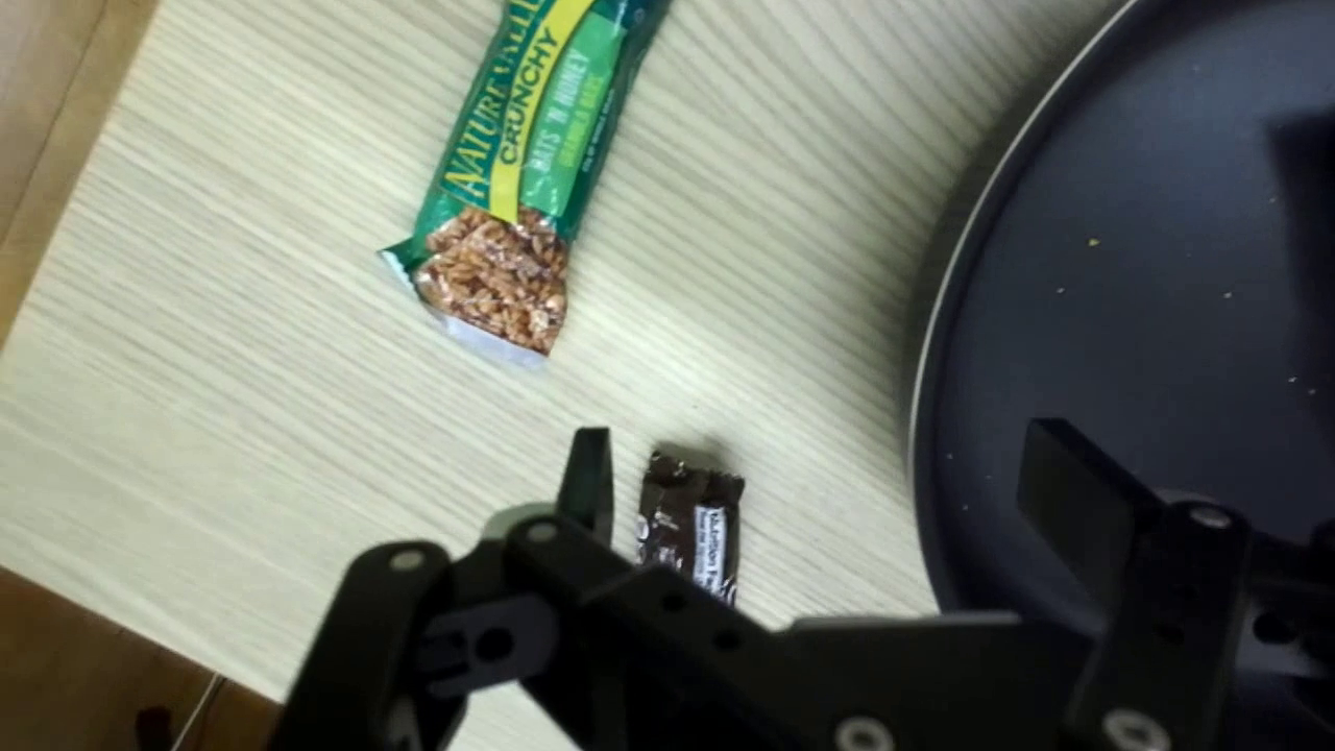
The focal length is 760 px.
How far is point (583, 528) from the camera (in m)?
0.115
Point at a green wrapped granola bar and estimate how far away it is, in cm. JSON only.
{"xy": [522, 177], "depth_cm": 20.5}
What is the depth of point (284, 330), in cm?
24.4
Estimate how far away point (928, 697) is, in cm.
8.2
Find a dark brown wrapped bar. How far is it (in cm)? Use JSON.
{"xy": [688, 522], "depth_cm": 24.0}
